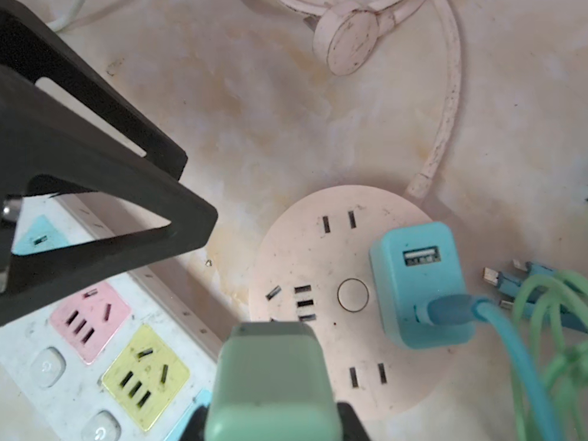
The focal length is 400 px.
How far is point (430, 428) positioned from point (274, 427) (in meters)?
0.159

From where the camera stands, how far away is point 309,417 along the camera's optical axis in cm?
7.4

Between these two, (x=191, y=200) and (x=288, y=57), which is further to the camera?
(x=288, y=57)

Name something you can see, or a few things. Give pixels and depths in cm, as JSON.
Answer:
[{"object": "green plug", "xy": [271, 373], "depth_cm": 8.5}]

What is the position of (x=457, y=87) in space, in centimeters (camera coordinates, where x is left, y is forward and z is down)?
(-8.7, 21.5, -6.7)

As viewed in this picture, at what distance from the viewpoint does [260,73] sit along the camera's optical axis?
24.7 cm

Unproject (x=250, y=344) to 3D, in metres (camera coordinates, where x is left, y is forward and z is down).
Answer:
(0.011, 0.098, 0.028)

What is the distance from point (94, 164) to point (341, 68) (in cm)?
16.6

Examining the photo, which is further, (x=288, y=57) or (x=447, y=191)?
(x=288, y=57)

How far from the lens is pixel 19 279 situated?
0.350ft

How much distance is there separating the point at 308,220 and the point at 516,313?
4.35 inches

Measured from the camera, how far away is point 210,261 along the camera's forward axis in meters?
0.228

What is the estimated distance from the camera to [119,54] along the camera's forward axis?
0.260m

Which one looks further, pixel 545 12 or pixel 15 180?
pixel 545 12

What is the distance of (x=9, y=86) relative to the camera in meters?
0.082

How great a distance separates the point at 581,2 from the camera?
234mm

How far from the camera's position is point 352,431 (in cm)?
8.4

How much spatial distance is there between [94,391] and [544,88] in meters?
0.282
